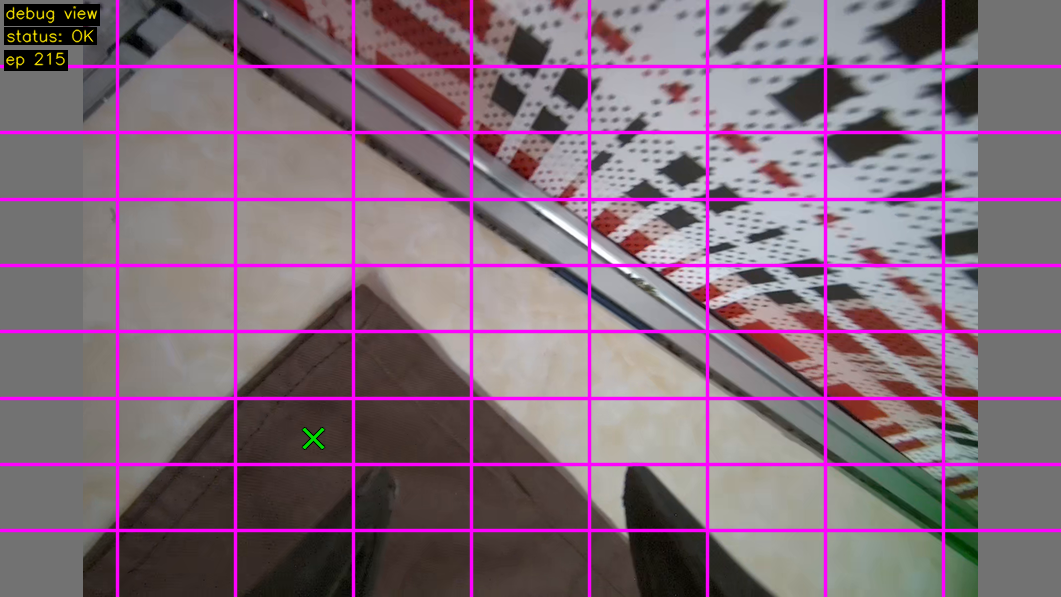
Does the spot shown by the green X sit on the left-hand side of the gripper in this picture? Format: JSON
{"answer": true}
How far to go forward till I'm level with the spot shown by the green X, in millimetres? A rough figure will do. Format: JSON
{"answer_mm": 64}
